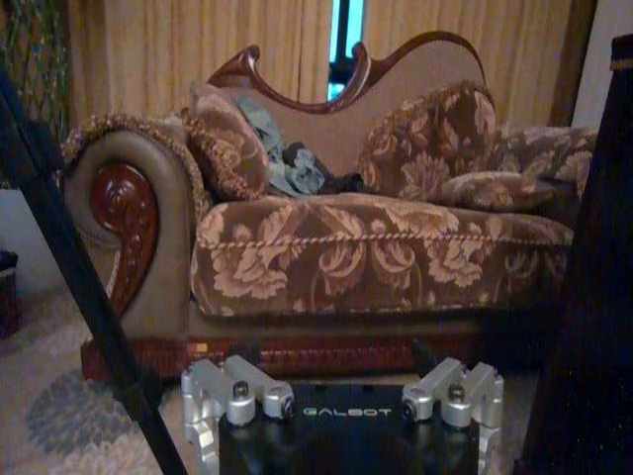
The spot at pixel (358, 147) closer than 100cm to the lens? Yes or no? no
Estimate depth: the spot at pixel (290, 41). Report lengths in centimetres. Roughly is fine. 218cm
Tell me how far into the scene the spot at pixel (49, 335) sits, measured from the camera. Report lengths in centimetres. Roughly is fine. 113cm
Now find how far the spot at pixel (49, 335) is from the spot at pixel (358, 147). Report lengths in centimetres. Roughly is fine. 148cm
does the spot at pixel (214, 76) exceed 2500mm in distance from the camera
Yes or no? no
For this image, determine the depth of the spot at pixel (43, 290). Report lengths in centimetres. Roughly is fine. 135cm
